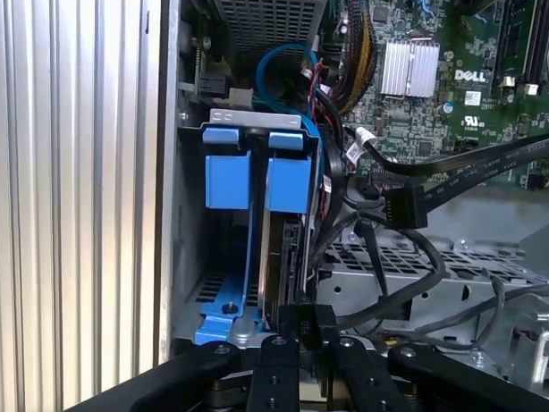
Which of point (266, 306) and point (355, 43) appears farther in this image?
point (355, 43)

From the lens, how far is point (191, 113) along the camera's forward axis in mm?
183

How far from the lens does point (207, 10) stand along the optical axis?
0.174m

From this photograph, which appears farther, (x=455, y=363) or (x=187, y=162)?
(x=187, y=162)

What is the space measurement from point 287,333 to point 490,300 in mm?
163

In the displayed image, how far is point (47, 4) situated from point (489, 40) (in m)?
0.378

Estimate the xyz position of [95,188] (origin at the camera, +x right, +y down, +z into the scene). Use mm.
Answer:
(-166, -17, 327)

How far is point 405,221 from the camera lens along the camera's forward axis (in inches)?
4.61

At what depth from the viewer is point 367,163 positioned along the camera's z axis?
0.307 metres

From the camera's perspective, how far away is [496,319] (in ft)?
0.630

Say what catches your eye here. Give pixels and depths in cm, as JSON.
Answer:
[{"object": "disk", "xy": [280, 250], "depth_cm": 18.4}]

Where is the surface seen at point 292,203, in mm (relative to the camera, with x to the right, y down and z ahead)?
(9, -1, 175)

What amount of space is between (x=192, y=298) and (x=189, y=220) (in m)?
0.059

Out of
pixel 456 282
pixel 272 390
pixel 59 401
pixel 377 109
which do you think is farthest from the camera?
pixel 59 401

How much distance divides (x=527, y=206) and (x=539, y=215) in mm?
15

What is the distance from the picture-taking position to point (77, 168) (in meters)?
0.324

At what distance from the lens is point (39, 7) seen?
1.008ft

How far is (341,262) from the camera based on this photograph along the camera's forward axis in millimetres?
263
